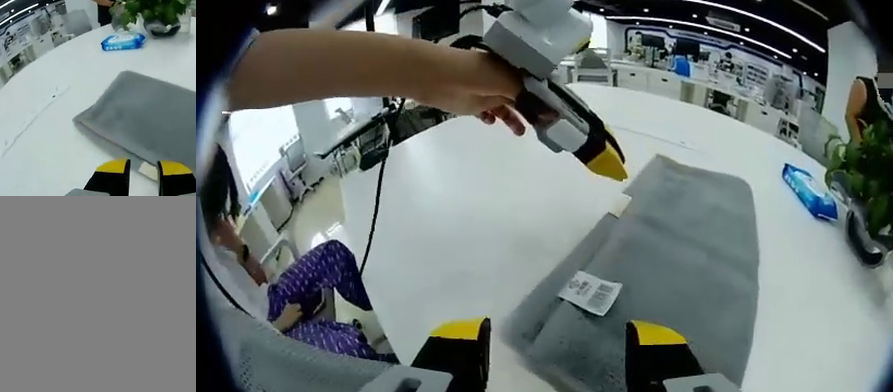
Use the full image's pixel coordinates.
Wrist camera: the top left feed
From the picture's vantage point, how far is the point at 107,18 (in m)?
1.159

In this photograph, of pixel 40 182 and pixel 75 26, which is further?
pixel 75 26

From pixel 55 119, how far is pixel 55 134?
4.5cm

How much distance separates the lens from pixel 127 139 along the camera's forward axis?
0.606ft

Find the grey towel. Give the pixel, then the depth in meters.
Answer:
(179,125), 0.166 meters

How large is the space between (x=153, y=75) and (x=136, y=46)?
0.205m

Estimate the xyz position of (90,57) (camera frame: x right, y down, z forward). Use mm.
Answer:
(-36, -160, 509)

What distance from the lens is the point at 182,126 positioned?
16.3cm

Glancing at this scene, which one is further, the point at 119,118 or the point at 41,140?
the point at 41,140

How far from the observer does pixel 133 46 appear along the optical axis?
45.9cm

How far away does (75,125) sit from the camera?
0.253 metres

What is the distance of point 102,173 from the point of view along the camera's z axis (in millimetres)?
81

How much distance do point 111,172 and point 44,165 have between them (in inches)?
7.12

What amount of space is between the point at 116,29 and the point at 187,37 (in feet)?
1.435

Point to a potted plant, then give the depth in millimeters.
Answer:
(154, 5), 404 millimeters

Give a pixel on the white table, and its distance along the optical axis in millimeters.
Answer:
[49,148], 231 millimeters

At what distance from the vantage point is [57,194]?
0.521 feet

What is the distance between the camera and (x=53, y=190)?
0.541ft

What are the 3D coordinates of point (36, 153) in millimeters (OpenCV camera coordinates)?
(-134, 105, 231)

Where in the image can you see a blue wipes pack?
[123, 40]

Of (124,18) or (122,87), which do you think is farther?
(124,18)
